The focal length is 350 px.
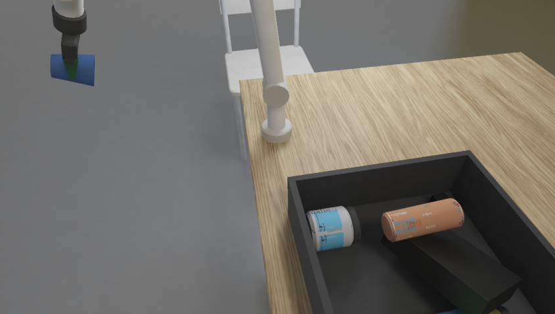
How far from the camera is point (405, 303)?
0.625m

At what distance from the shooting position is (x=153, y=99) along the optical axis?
2.431 m

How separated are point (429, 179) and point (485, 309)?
0.306 meters

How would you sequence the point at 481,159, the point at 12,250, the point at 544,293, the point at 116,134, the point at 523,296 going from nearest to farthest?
the point at 544,293
the point at 523,296
the point at 481,159
the point at 12,250
the point at 116,134

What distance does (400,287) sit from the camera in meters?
0.648

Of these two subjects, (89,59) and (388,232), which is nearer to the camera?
(388,232)

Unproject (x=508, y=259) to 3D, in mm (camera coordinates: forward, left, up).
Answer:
(657, -440, -195)

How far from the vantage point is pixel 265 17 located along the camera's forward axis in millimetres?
724

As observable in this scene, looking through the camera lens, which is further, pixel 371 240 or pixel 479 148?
pixel 479 148

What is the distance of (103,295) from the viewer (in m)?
1.418

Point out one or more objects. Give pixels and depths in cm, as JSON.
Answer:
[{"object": "can", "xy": [422, 219], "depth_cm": 60.0}, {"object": "jar", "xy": [334, 227], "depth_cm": 65.8}, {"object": "cup", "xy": [81, 71], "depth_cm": 78.5}]

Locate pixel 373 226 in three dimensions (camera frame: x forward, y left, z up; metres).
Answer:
(0.745, -0.208, -0.151)

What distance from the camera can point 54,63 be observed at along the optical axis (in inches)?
30.15

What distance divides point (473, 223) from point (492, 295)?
0.251m

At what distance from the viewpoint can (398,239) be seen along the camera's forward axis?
1.984 feet

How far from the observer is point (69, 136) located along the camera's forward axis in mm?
2158

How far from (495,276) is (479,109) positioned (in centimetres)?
63.4

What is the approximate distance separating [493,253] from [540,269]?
0.109 m
